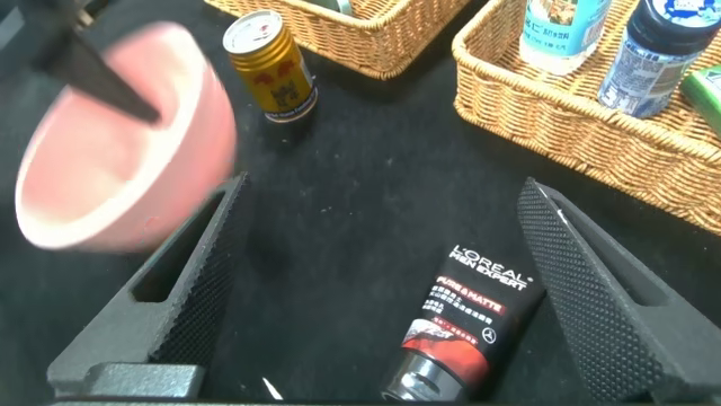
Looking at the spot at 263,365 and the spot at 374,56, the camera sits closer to the spot at 263,365.
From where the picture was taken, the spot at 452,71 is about 38 cm away.
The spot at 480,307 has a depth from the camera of 24 cm.
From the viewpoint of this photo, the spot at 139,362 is 6 cm away.
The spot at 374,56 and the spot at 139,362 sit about 36 cm from each other.
